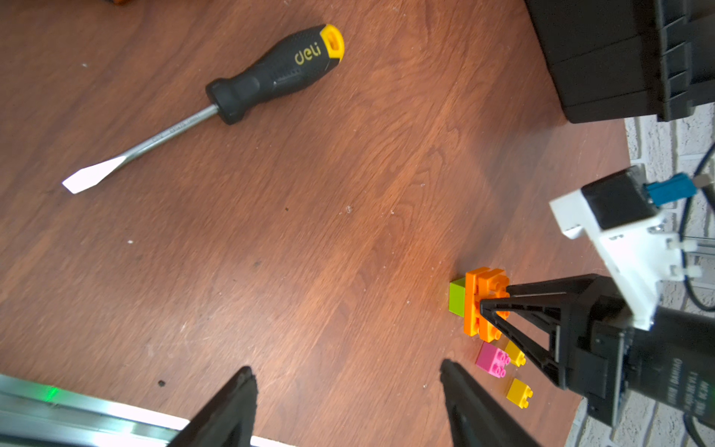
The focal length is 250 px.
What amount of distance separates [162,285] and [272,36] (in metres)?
0.159

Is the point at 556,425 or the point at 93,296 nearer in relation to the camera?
the point at 93,296

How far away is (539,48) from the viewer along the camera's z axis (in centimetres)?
32.0

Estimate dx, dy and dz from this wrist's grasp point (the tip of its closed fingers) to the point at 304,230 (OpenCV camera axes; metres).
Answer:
(-0.037, -0.049, 0.092)

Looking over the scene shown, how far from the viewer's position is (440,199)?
25.7cm

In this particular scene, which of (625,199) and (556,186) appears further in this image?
(556,186)

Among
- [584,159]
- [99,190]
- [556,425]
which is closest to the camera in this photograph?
[99,190]

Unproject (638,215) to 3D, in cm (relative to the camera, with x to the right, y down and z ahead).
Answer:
(19.1, -0.8, 16.7)

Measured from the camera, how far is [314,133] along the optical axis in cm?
18.2

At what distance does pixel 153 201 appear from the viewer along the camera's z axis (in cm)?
14.0

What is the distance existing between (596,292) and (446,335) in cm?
14.0

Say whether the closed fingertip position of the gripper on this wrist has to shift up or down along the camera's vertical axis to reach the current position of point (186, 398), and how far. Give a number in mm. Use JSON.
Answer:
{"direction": "down", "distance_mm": 52}

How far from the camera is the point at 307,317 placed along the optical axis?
197 millimetres

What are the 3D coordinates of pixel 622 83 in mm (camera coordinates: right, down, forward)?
(327, -164, 303)

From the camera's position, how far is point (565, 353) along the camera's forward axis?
197mm

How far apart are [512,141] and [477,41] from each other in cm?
11.7

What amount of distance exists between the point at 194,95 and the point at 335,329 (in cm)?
18.3

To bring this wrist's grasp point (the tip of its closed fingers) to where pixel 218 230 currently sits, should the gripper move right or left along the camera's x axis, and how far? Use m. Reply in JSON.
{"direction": "left", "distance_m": 0.085}

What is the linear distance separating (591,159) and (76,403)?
688mm

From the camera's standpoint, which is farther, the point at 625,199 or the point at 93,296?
the point at 625,199

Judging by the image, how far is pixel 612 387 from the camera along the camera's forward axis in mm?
171

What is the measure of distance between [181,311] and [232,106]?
11.8cm

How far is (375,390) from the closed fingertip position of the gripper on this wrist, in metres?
0.178

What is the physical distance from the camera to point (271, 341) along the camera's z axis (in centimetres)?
18.5

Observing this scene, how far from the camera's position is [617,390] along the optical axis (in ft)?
0.559

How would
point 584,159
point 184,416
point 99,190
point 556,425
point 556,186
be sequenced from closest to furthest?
point 99,190 → point 184,416 → point 556,186 → point 584,159 → point 556,425

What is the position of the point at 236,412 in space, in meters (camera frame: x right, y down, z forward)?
(-0.034, 0.050, 0.073)
